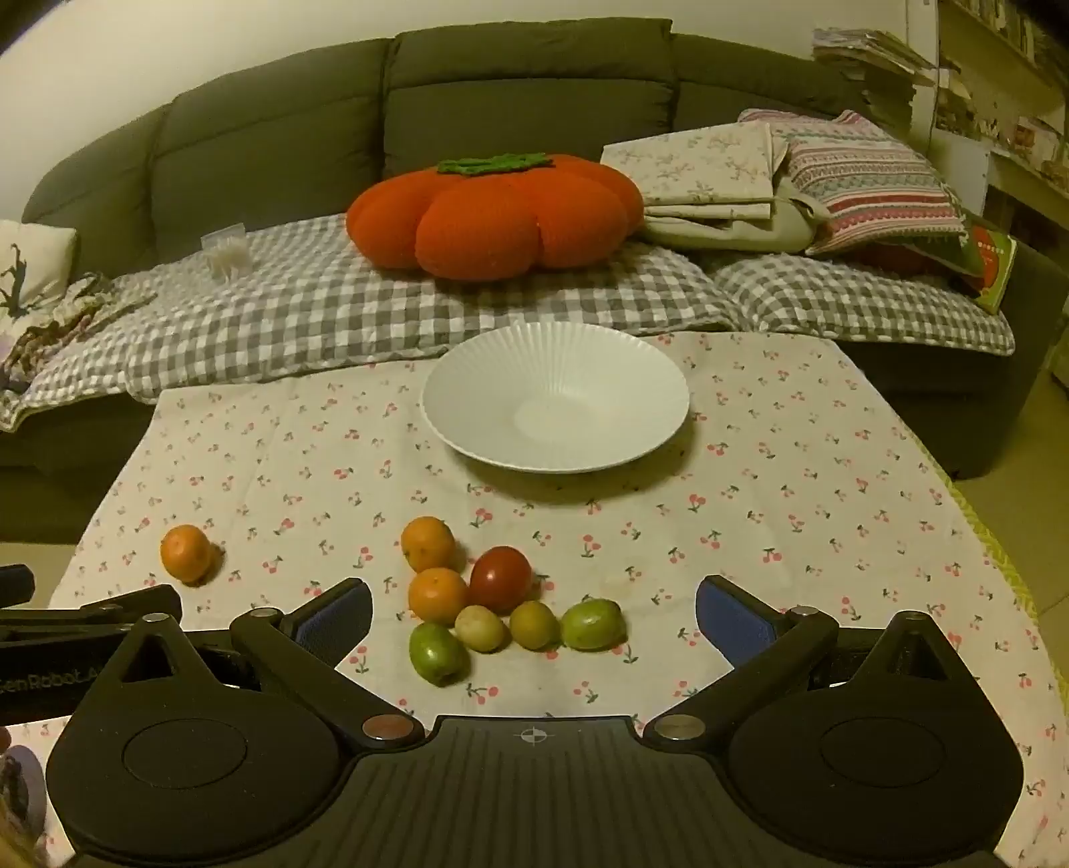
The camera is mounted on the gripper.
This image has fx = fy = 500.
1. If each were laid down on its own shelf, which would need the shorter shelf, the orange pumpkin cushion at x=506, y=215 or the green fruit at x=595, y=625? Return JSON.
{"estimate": "the green fruit"}
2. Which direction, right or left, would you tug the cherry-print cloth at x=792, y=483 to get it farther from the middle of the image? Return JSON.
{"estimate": "right"}
